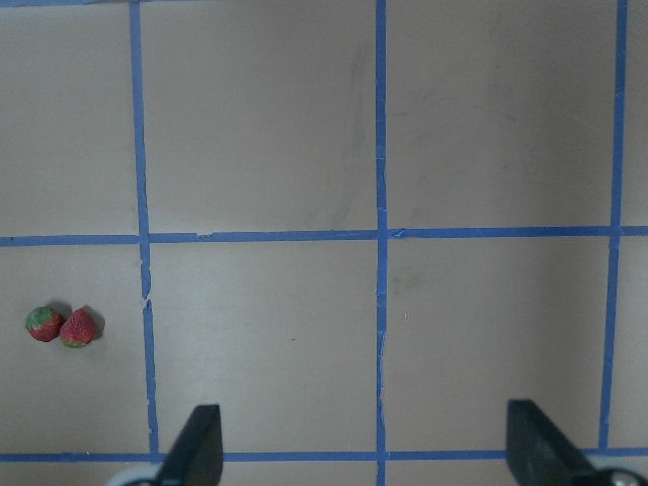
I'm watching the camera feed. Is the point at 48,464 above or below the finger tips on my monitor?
Below
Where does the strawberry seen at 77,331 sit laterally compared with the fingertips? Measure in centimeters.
left: 26.1
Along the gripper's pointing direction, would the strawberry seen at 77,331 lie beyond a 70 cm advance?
No
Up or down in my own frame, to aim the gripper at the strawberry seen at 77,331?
down
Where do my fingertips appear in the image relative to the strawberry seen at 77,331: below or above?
Below
